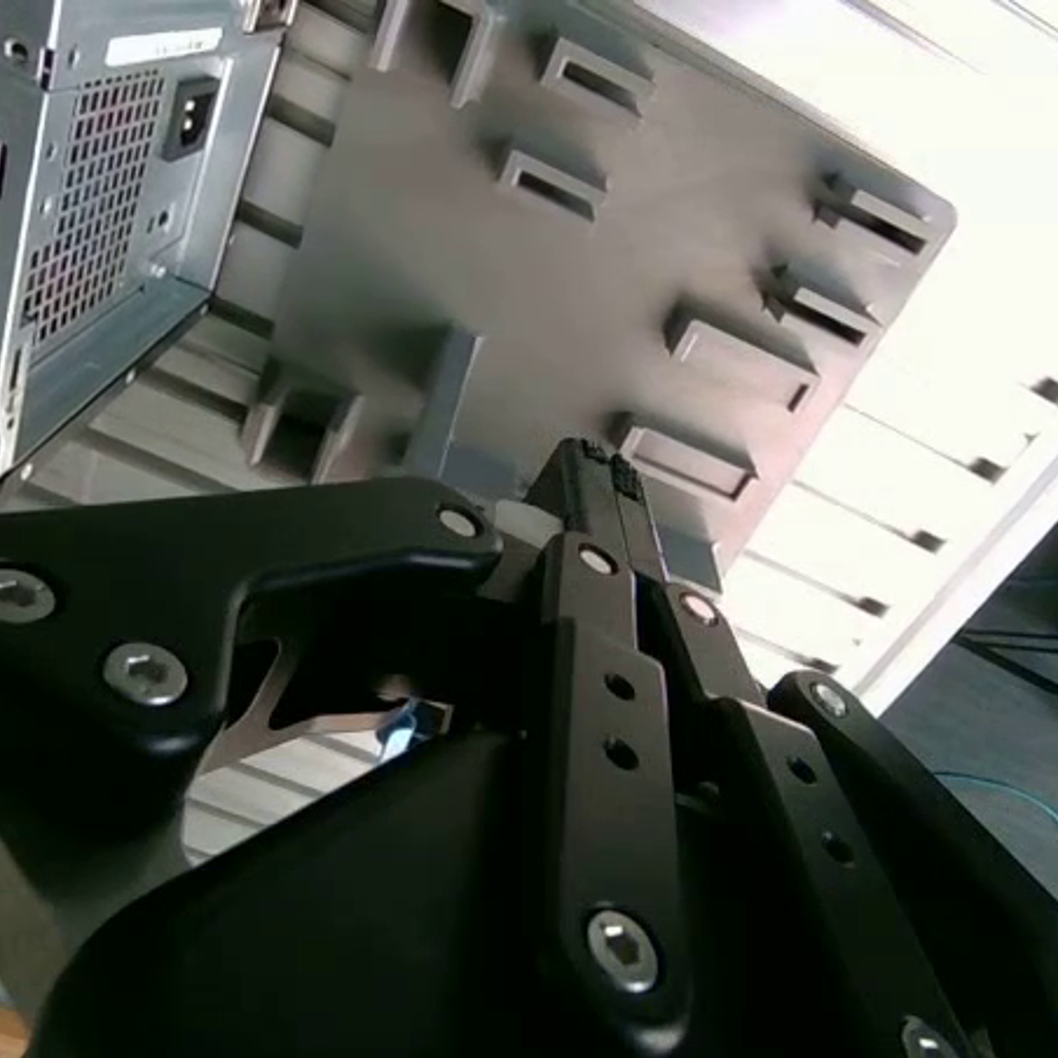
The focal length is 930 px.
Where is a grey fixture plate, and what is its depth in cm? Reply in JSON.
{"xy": [628, 279], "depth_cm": 34.8}
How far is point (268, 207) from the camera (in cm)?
34.5
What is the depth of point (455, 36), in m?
0.303
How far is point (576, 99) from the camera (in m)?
0.299
